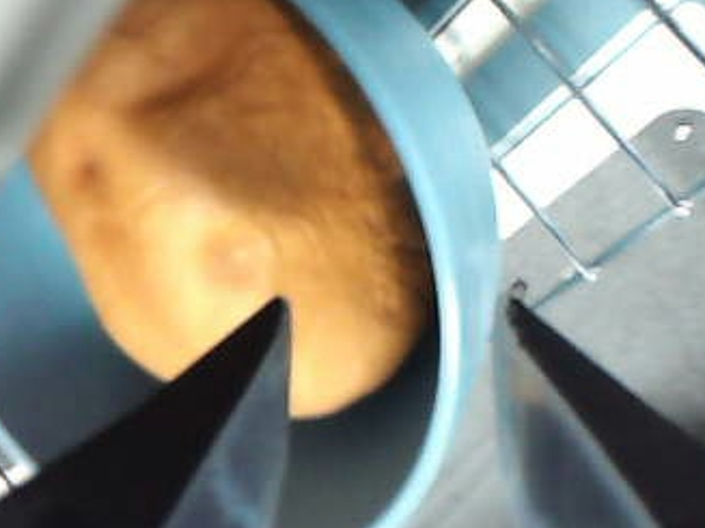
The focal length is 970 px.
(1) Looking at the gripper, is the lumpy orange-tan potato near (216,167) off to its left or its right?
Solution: Left, judging by the image.
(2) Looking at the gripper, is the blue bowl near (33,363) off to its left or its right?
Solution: Left, judging by the image.
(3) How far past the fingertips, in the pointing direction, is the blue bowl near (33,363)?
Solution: Something like 52 millimetres.
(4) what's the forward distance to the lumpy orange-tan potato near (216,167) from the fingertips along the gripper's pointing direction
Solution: 23 millimetres ahead.
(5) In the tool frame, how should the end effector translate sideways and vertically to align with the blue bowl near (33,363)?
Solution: Go 75 millimetres to the left and 43 millimetres down.
